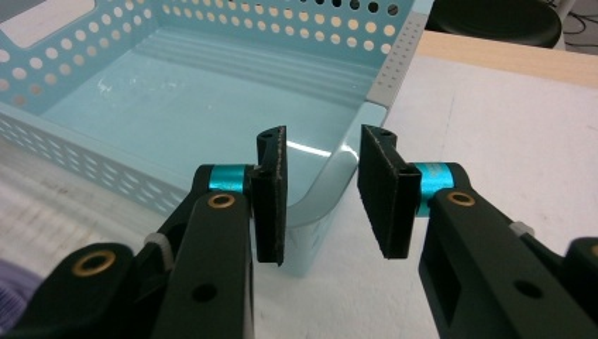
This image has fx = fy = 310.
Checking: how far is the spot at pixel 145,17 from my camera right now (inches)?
12.7 in

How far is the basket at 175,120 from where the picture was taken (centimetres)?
24.8 cm

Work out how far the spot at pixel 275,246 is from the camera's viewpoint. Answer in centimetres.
8.3 cm

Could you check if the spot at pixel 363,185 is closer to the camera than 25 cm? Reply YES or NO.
YES

